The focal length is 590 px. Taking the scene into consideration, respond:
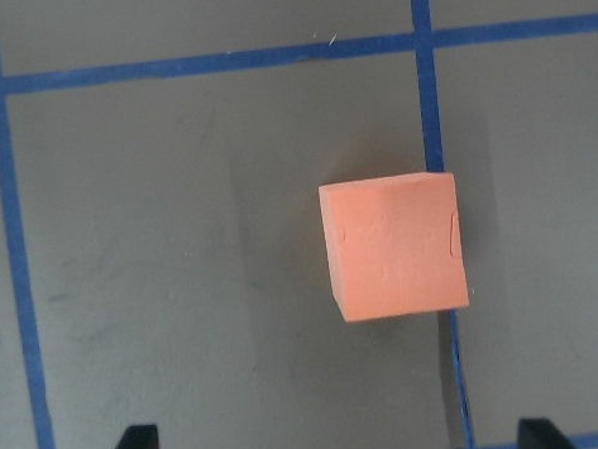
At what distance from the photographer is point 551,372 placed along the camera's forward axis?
0.339 m

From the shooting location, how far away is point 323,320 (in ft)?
1.087

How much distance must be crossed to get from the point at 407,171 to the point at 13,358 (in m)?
0.244

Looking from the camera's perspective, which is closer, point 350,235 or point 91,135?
point 350,235

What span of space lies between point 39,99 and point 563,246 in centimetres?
30.0

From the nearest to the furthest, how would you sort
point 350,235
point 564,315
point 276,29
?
point 350,235
point 276,29
point 564,315

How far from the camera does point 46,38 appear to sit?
1.021 ft

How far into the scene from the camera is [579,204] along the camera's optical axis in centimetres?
33.0

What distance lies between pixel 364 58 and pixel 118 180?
0.491ft

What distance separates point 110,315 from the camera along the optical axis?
327mm

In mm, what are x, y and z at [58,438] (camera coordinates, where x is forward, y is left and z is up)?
(332, 137, -122)

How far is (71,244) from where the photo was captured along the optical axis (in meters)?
0.322

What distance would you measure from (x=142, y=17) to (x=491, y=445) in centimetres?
31.0

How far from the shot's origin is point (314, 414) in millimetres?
336

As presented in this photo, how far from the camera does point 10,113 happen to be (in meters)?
0.314

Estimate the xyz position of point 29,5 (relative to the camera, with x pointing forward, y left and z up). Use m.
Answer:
(0.309, 0.143, 0.116)

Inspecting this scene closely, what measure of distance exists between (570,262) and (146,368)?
24.7 cm

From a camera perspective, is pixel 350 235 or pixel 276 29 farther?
pixel 276 29

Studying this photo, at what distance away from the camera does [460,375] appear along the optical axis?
1.106 ft

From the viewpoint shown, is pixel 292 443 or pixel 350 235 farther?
pixel 292 443

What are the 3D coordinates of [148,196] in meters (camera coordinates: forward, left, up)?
(0.321, 0.083, 0.015)

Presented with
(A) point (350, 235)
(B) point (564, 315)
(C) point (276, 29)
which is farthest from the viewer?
(B) point (564, 315)

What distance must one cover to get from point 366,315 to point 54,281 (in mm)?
175
